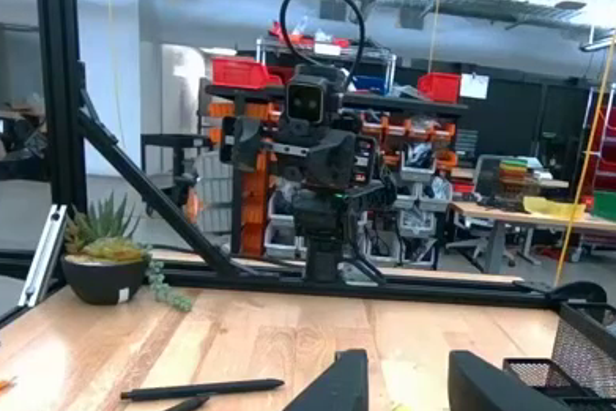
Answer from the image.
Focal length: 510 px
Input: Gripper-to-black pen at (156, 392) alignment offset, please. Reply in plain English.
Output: 18.9cm left and 19.4cm down to line up with the black pen at (156, 392).
